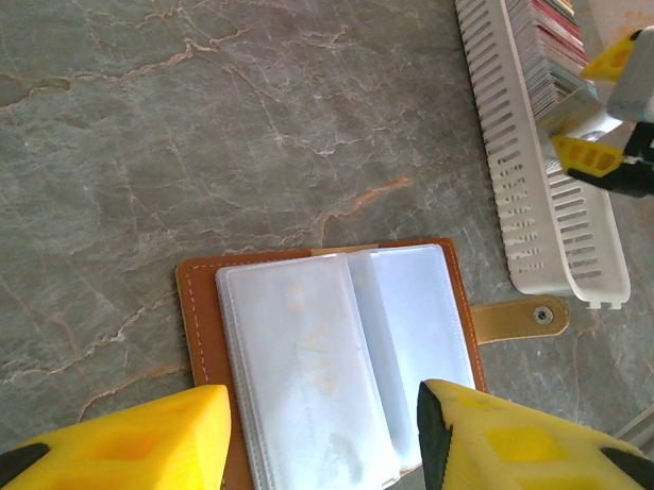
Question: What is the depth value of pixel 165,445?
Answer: 0.065 m

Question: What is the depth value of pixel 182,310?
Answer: 0.141 m

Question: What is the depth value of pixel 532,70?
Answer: 0.282 m

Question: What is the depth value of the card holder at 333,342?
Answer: 0.166 m

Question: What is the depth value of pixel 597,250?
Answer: 0.321 m

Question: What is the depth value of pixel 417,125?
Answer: 0.264 m

